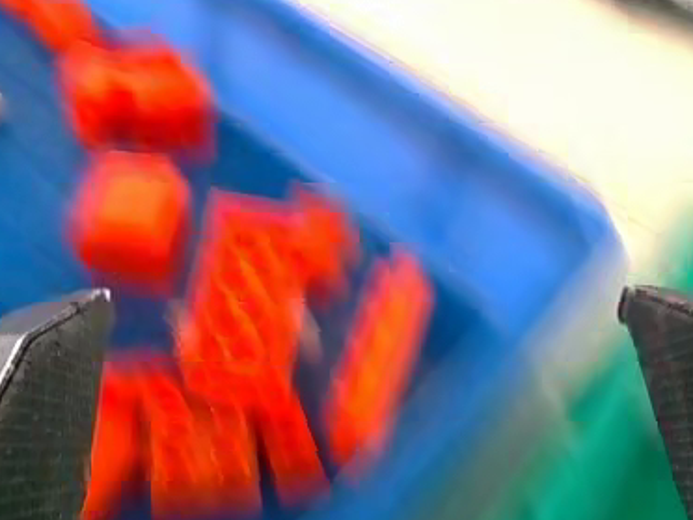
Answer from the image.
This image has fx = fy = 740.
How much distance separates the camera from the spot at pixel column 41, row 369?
About 0.073 meters from the camera.
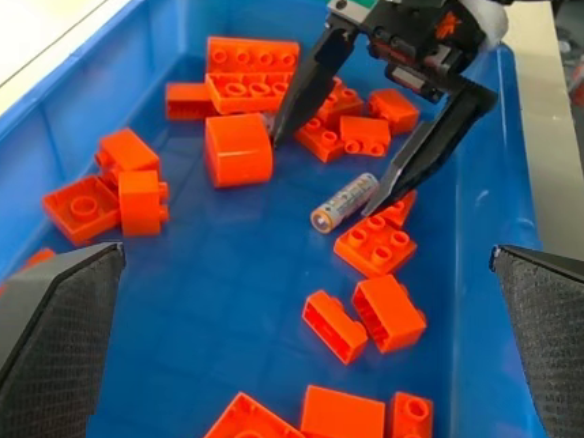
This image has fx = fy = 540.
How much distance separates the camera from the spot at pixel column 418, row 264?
About 0.269 meters from the camera.
